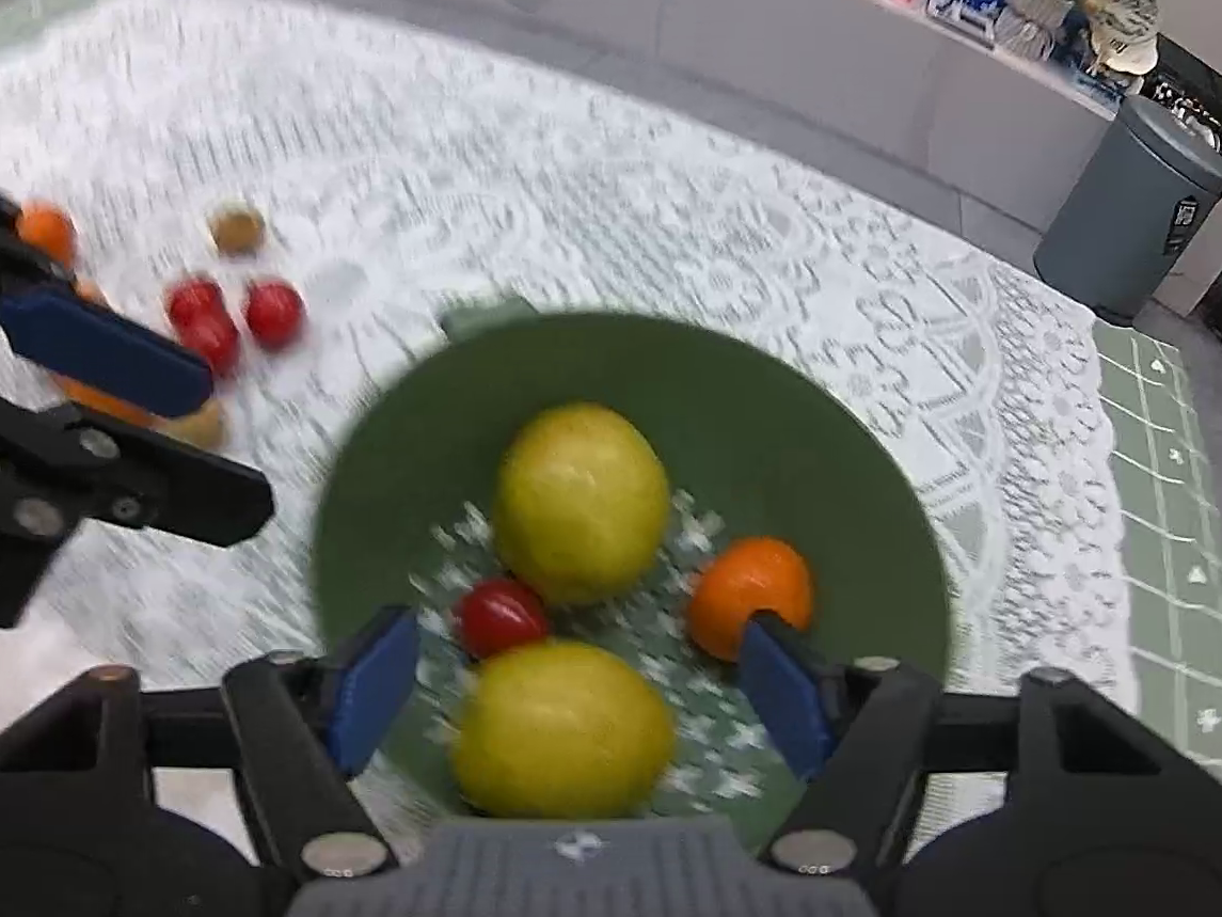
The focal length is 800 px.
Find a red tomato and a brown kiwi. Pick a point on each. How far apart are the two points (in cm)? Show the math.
Red tomato: at (501, 615), depth ≈ 26.3 cm
Brown kiwi: at (237, 228), depth ≈ 37.6 cm
Offset across the image ≈ 22.4 cm
Depth offset = 37.6 − 26.3 = 11.3 cm
Total distance = √(offset across the image² + depth offset²) = √(22.4² + 11.3²) = 25.1 cm
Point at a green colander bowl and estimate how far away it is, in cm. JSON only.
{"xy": [872, 463], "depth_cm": 27.0}
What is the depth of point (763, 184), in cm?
52.5
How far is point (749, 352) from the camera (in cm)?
28.6
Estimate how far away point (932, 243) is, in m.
0.522
